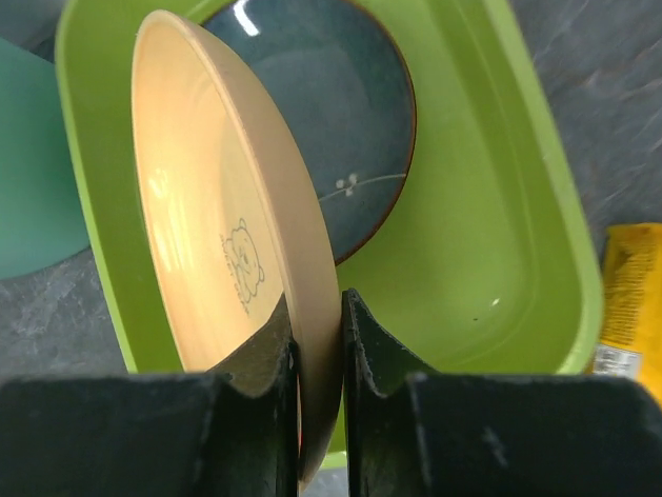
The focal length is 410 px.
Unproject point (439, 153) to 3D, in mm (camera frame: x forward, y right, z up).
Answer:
(277, 73, 64)

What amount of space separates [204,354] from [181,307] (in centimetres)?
3.3

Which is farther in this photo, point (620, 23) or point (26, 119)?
point (26, 119)

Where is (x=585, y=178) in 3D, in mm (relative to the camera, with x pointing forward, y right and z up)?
(251, 156, 43)

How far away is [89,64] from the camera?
0.299 m

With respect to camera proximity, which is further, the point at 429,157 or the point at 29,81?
the point at 29,81

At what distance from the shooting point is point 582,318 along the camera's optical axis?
7.20 inches

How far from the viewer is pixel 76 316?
393 mm

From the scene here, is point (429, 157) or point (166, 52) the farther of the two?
point (429, 157)

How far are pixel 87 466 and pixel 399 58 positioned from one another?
27.4cm

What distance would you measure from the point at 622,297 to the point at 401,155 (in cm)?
14.9

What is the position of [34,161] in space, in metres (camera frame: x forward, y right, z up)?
(0.304, -0.223, 0.065)

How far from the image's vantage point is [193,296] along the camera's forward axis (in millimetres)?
250

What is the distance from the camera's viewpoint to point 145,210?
9.84 inches

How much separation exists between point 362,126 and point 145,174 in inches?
5.58

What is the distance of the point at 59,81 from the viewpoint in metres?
0.287

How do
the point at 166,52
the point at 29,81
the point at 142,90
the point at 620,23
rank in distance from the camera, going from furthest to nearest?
the point at 29,81 → the point at 620,23 → the point at 142,90 → the point at 166,52

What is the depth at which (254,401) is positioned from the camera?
0.044 metres

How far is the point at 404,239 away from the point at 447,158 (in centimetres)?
6.1

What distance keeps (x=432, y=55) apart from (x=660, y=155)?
0.151 m

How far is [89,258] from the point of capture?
1.269ft

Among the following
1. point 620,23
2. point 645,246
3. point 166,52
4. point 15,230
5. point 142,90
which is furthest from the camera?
point 15,230

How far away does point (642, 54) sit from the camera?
0.242 meters
